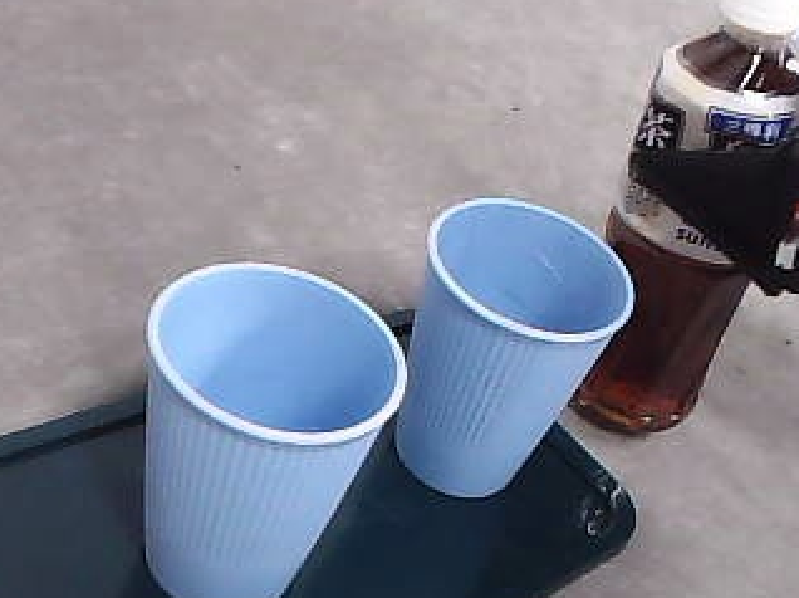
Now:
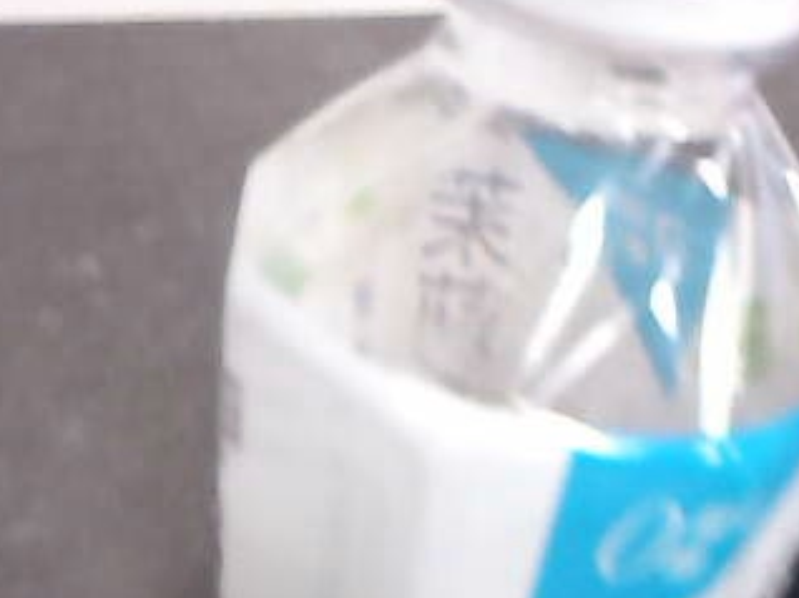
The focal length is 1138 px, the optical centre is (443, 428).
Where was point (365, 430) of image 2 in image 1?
out of view
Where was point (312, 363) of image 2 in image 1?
out of view
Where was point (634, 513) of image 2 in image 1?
out of view
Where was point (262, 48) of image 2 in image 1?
out of view
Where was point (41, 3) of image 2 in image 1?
out of view
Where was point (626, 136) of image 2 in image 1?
out of view
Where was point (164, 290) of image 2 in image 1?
out of view
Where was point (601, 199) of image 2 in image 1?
out of view
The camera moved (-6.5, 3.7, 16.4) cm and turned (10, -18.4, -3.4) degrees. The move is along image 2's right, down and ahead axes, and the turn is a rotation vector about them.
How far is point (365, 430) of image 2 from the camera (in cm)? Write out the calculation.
Same point in image 1: out of view, so can't triangulate
Depth by eye ≈ 9.5 cm
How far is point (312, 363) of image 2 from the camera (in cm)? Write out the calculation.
Same point in image 1: out of view, so can't triangulate
Depth by eye ≈ 9.6 cm
